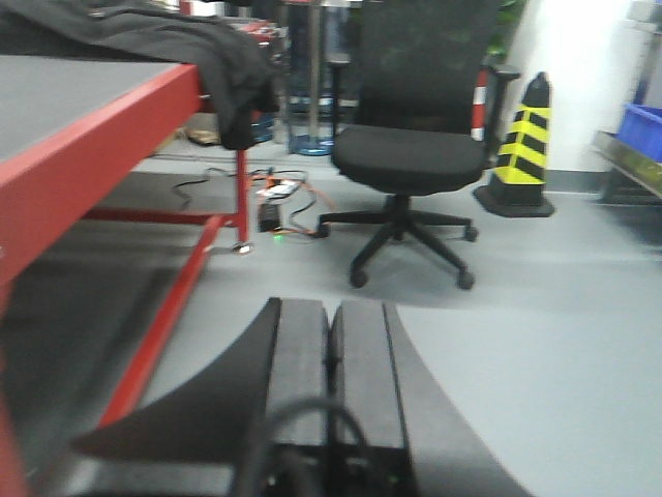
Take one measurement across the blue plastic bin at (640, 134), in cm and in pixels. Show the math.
True size ≈ 18.1 cm
Edges: (638, 150), (646, 106)
Size in pixels = √((646 − 638)² + (150 − 106)²) = 45 px
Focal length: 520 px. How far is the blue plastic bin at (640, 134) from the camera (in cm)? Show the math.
Depth = focal length × true size ÷ size in pixels = 520 × 18.1 ÷ 45 = 209.2 cm
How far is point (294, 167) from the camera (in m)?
2.76
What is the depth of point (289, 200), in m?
2.37
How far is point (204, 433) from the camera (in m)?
0.07
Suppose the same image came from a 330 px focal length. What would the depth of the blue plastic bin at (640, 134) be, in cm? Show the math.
Depth = focal length × true size ÷ size in pixels = 330 × 18.1 ÷ 45 = 132.7 cm
